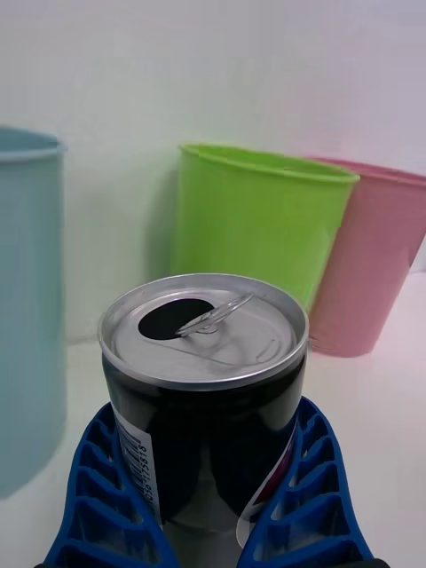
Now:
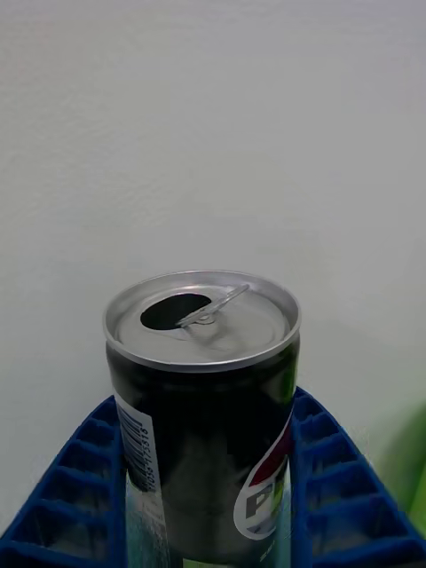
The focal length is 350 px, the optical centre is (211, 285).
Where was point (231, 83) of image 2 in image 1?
out of view
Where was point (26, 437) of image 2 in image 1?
out of view
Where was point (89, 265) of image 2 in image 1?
out of view
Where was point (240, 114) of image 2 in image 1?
out of view
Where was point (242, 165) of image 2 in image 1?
out of view
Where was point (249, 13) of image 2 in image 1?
out of view
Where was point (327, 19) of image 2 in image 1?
out of view
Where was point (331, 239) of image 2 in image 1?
out of view
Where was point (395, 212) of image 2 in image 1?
out of view
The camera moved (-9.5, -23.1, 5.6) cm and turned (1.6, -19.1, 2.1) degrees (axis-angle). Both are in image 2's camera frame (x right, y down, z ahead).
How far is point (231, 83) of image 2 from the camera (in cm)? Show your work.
In image 1: out of view, so can't triangulate
Depth by eye ~ 16.1 cm
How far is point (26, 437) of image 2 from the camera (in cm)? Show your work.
In image 1: out of view, so can't triangulate
Depth by eye ~ 21.0 cm
